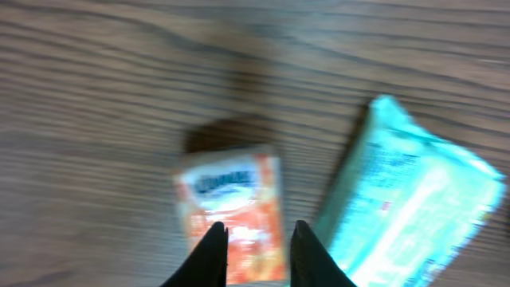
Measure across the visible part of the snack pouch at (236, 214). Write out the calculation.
Actual size ≈ 5.1 cm
Opposite edges: (181, 220), (280, 211)
Size in pixels = √((280 - 181)² + (220 - 211)²) = 99 px
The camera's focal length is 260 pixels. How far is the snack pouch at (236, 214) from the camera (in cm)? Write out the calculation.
Depth = focal length × actual size / size in pixels = 260 × 5.1 / 99 = 13.4 cm
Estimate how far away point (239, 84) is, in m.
0.14
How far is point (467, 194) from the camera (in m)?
0.13
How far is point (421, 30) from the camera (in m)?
0.13
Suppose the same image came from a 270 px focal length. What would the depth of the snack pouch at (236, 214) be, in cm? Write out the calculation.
Depth = focal length × actual size / size in pixels = 270 × 5.1 / 99 = 13.9 cm
